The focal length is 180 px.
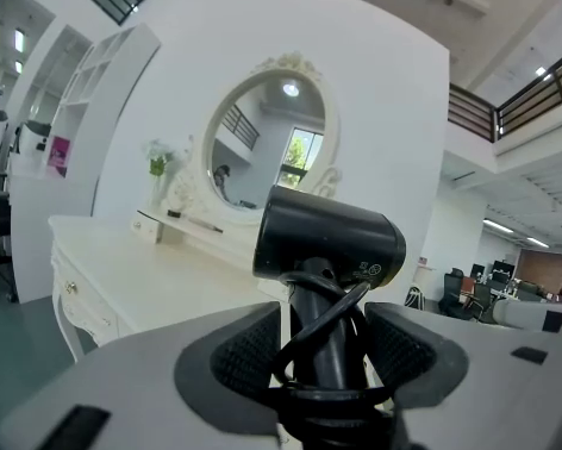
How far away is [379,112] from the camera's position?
0.543 m

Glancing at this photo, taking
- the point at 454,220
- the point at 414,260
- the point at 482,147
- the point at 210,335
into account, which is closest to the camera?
the point at 210,335

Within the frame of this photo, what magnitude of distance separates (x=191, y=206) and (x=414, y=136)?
3.000ft

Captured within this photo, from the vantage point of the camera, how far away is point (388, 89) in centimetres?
52.8

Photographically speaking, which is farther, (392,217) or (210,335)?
(392,217)

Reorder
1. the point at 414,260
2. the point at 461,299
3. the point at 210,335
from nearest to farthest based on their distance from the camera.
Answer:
the point at 210,335, the point at 414,260, the point at 461,299

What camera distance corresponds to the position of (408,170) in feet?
1.701

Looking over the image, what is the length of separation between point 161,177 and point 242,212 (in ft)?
1.495

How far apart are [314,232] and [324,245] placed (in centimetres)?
1.2

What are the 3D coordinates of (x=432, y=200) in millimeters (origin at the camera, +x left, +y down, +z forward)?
(-538, -85, 494)

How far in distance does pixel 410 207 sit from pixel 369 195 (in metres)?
0.155

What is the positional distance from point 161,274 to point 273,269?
1.452ft

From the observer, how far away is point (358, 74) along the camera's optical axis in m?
0.559

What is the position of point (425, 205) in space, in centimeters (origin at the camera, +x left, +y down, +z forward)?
(-50.7, -6.7, 50.2)

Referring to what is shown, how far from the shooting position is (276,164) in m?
0.656

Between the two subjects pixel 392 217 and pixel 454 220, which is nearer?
pixel 392 217

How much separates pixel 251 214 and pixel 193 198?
272mm

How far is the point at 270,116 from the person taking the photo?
0.674 metres

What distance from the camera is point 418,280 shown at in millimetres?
2611

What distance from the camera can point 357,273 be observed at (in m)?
0.130

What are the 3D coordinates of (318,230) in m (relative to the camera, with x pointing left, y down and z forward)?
(-0.027, 0.004, 0.126)

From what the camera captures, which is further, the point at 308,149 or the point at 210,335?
the point at 308,149

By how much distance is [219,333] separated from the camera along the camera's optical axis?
2.92 inches
